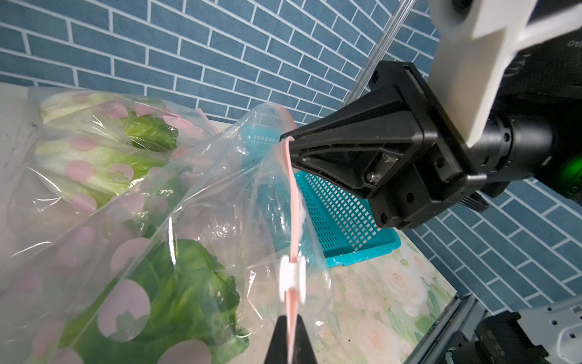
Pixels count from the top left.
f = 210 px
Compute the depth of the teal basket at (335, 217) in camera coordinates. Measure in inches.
Looks like 21 inches.
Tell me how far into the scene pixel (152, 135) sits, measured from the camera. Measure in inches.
Approximately 14 inches.
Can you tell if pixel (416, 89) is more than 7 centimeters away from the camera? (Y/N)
Y.
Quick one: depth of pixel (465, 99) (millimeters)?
111 millimeters, roughly.
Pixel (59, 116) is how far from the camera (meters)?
0.30 meters from the camera.
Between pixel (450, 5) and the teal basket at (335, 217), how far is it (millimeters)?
roughly 472 millimeters
